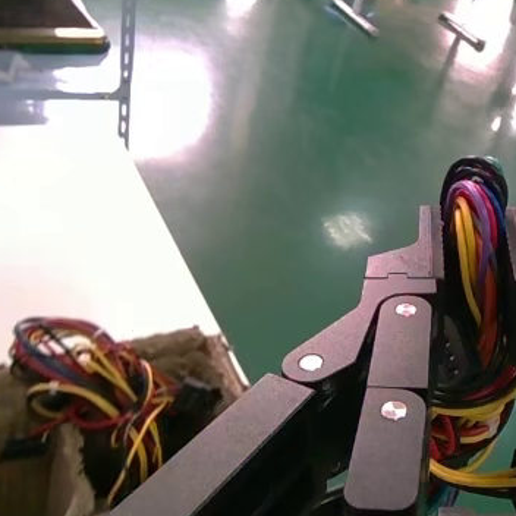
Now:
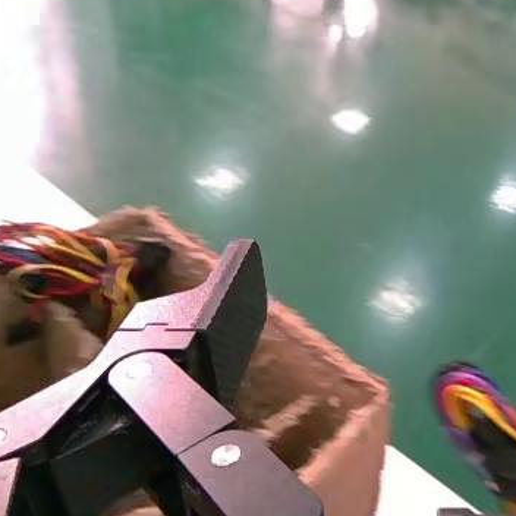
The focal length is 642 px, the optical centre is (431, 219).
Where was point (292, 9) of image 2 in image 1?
[460, 96]
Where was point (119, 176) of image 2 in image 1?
[250, 213]
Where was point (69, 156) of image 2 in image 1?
[214, 182]
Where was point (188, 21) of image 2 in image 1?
[361, 83]
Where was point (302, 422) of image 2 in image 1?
out of view
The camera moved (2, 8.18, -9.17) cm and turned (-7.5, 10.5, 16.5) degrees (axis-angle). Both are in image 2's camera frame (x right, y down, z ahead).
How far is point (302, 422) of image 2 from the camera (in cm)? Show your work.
Same point in image 1: out of view, so can't triangulate
Depth by eye ≈ 41.9 cm
